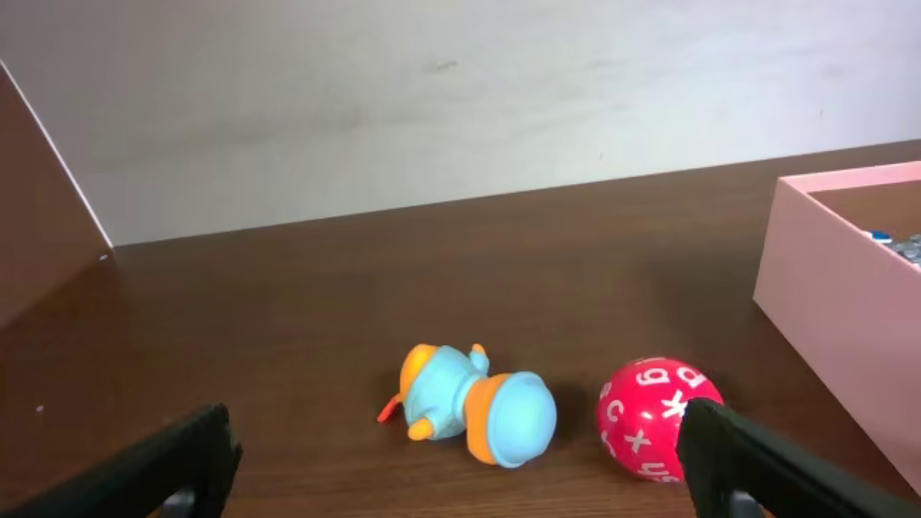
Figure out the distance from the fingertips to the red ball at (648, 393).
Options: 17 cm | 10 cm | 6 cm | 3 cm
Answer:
17 cm
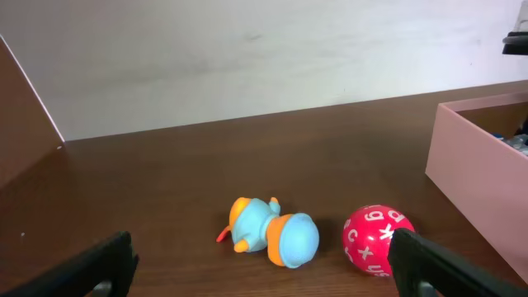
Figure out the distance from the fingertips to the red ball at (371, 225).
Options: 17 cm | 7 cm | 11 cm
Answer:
17 cm
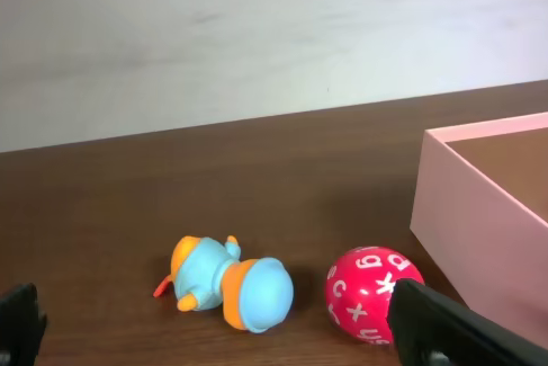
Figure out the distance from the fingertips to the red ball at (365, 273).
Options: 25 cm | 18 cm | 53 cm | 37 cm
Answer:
18 cm
